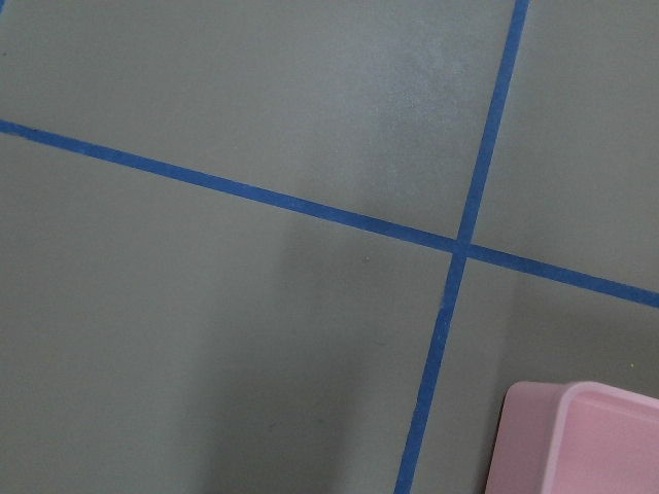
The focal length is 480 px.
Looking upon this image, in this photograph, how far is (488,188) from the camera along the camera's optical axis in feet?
1.112

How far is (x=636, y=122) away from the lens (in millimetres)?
342

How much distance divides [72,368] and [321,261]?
7.41 inches

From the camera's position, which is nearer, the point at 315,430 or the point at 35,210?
the point at 315,430

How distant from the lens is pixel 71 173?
355 millimetres

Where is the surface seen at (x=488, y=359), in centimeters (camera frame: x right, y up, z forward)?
(10.6, -7.7, 32.0)

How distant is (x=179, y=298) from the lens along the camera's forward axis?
0.335m

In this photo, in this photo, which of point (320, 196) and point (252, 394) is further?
point (320, 196)

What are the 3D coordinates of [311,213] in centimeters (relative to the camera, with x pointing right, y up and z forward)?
(-1.4, 2.3, 34.2)

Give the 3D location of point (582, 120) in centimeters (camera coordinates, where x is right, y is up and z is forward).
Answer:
(18.2, 9.0, 34.4)

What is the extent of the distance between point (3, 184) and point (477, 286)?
0.355 meters

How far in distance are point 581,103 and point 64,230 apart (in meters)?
0.388

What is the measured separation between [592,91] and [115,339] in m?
0.385

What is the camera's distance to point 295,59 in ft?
1.188

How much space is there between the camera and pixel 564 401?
0.217m

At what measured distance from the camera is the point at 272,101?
14.07 inches

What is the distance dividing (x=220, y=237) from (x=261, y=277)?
0.136 ft

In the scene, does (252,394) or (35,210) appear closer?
(252,394)

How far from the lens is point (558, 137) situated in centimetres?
34.3

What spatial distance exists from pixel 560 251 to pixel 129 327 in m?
0.305

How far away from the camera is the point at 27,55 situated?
37.3 centimetres
